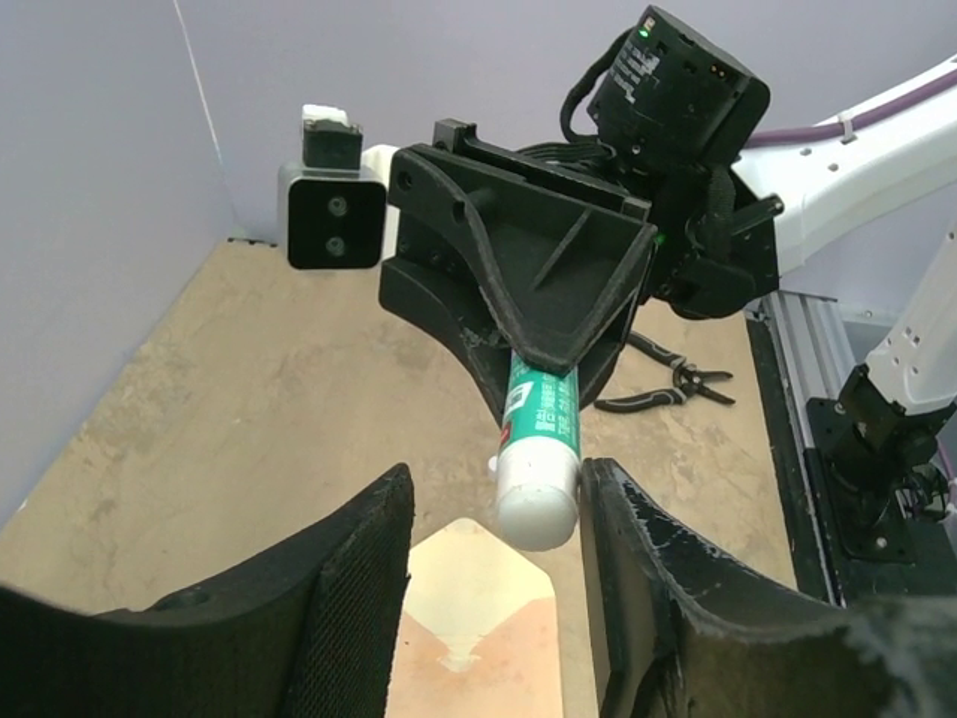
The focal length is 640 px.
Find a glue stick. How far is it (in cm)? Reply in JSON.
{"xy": [540, 433], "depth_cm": 14.7}
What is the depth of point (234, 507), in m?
0.59
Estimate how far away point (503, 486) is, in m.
0.14
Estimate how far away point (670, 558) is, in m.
0.09
